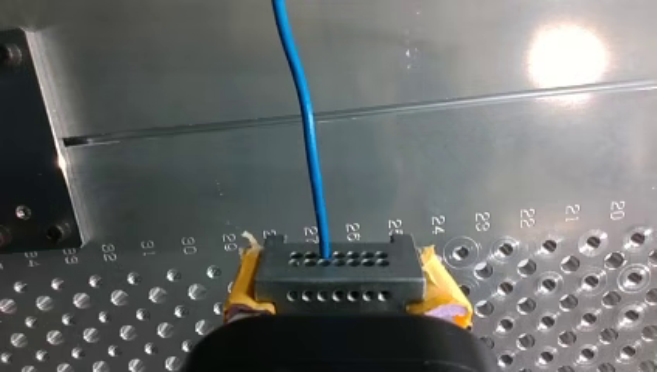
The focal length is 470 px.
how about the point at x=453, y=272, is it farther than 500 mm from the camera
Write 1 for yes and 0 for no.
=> 0
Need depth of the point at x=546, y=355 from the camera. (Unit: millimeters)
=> 236
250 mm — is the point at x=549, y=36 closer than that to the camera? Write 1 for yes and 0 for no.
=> 1
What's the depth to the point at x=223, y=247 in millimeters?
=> 227
